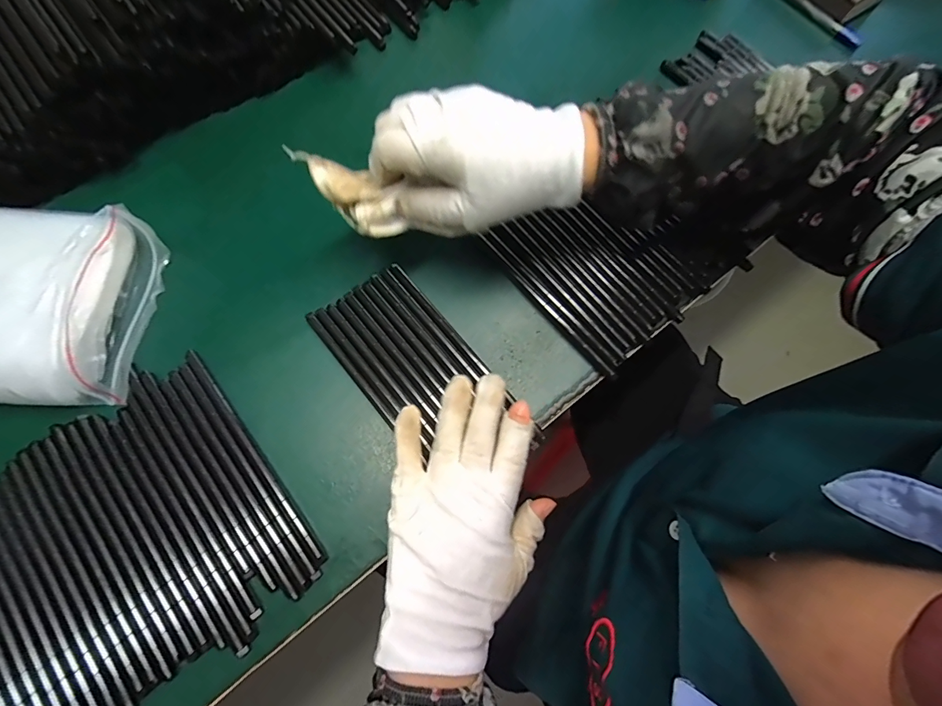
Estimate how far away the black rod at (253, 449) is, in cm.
27.5
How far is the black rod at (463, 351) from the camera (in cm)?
29.7
